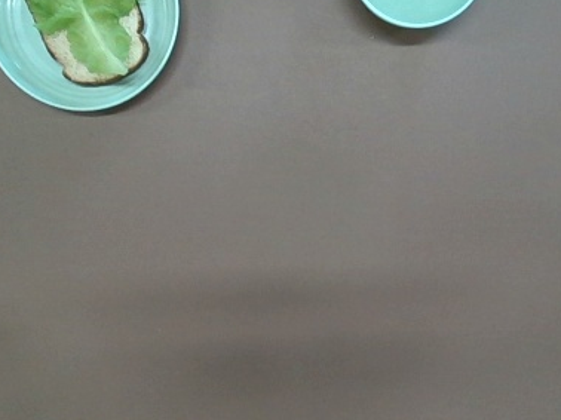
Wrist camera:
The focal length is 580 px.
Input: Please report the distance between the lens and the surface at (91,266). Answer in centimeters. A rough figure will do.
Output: 63
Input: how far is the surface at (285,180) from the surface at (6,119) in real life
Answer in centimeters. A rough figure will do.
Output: 30
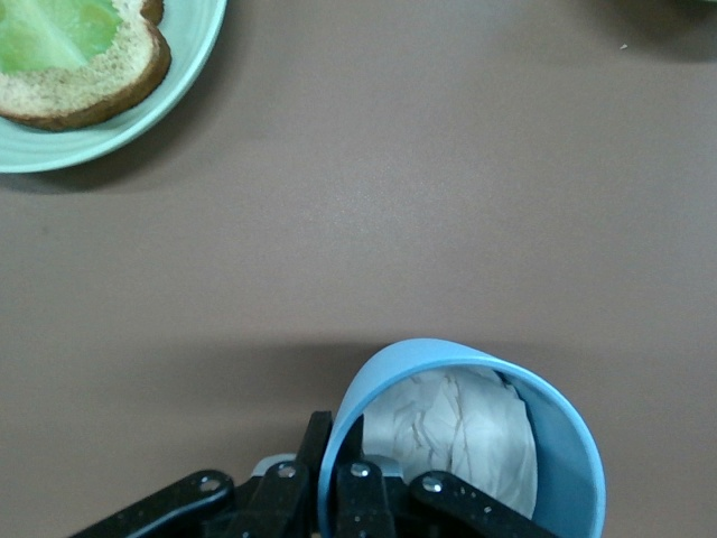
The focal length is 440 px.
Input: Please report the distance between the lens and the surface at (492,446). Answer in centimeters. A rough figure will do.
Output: 16
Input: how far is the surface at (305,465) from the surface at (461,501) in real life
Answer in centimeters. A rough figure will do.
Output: 4
